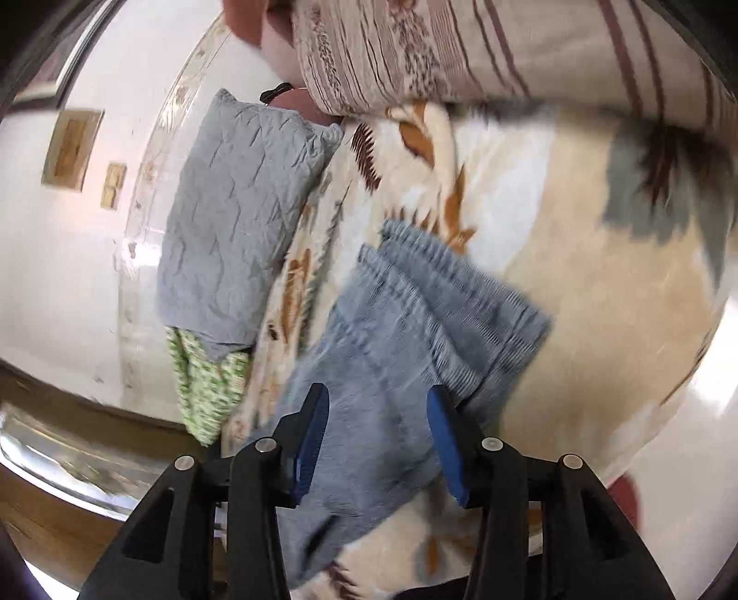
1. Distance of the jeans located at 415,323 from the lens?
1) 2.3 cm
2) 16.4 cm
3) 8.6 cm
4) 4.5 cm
2
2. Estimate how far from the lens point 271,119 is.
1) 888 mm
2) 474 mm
2
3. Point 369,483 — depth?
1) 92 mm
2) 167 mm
2
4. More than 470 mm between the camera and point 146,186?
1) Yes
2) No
1
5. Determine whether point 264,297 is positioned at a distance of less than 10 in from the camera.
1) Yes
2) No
2
